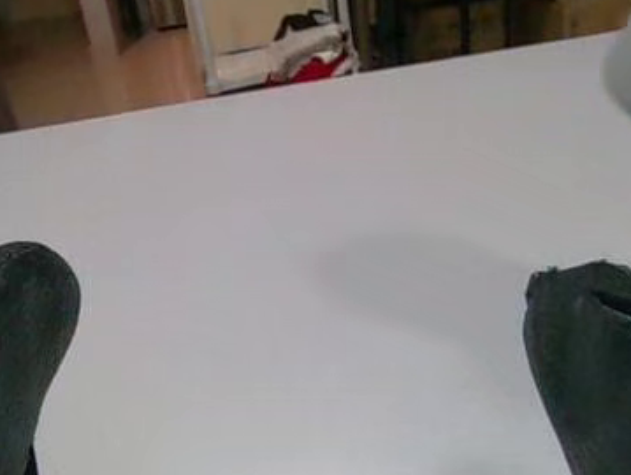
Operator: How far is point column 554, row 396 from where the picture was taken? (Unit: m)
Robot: It's roughly 0.098 m from the lens.
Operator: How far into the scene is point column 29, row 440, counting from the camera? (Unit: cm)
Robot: Somewhere near 8.5 cm.
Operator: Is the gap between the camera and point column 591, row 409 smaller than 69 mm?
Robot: Nope
